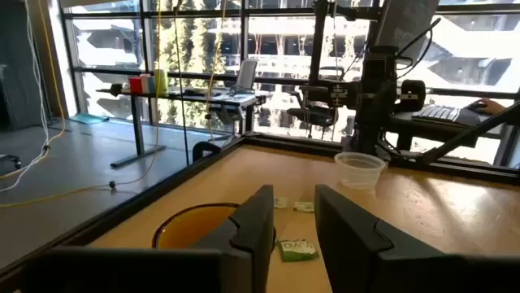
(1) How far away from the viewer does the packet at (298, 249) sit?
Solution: 36 centimetres.
